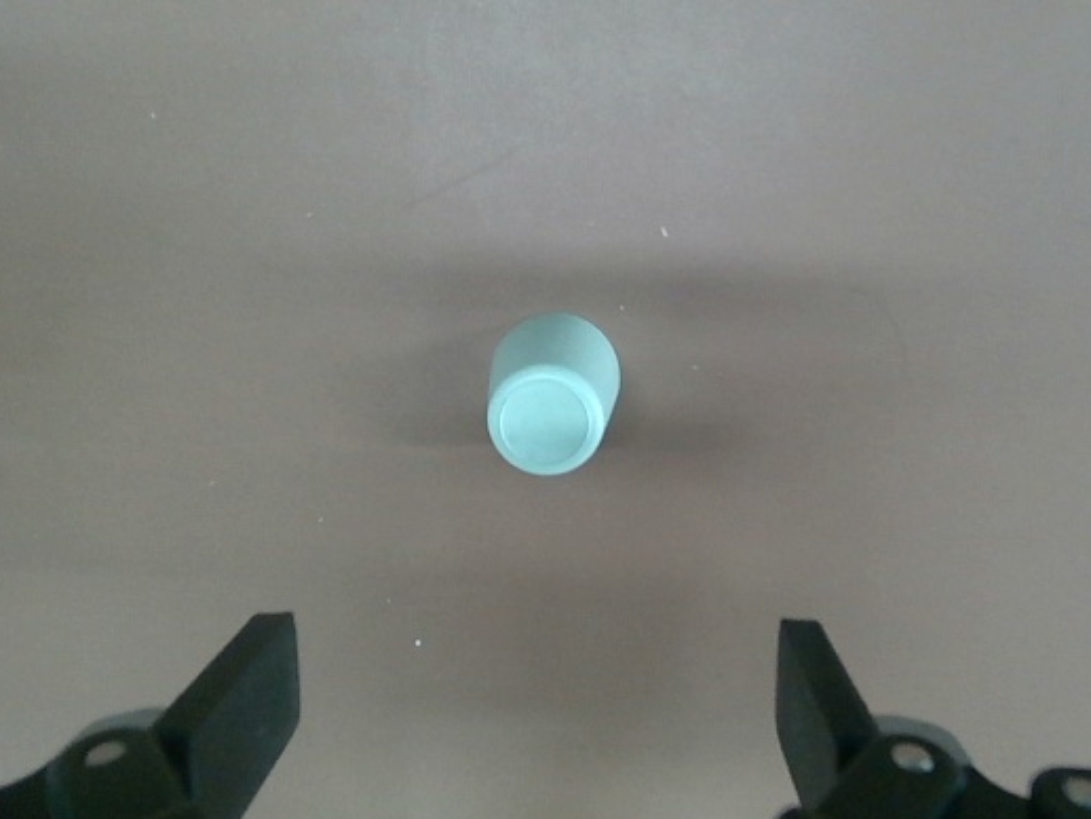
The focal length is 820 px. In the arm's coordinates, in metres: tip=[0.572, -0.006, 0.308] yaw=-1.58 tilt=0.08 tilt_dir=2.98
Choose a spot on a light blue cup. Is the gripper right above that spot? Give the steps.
Light blue cup: pixel (556, 368)
Spot straight below the gripper: (579, 366)
Error right in the picture ≈ -0.011 m
Error up in the picture ≈ 0.002 m
Picture right, in the arm's axes = (cos(yaw), sin(yaw)) = (cos(-1.58), sin(-1.58)) = (-0.009, -1.000)
Picture up, in the arm's axes = (-sin(yaw), cos(yaw)) = (1.000, -0.009)
Move = error right · picture right + error up · picture up = -0.011 · (-0.009, -1.000) + 0.002 · (1.000, -0.009) = (0.002, 0.011) m
New position = tip + move = (0.572, -0.006) + (0.002, 0.011) = (0.574, 0.005) m
Distance to move = √(0.002² + 0.011²) = 0.011 m
Lined up (within 0.02 m)? 0.011 < 0.02, so yes
